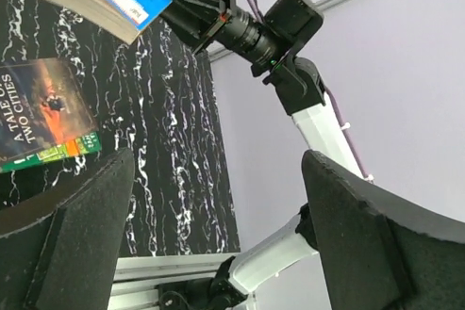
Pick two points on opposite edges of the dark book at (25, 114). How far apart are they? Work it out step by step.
Actual size ≈ 16.2 cm
Endpoints: (2, 63), (46, 160)
Size in the image = √((46 − 2)² + (160 − 63)²) = 107 px
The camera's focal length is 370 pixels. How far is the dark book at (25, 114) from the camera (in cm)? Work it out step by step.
Depth = focal length × actual size ÷ size in the image = 370 × 16.2 ÷ 107 = 56.0 cm
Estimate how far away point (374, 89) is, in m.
1.048
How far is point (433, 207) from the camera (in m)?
0.897
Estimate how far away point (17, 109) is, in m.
0.546
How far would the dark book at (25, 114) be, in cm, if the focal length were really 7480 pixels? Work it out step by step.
Depth = focal length × actual size ÷ size in the image = 7480 × 16.2 ÷ 107 = 1132.5 cm
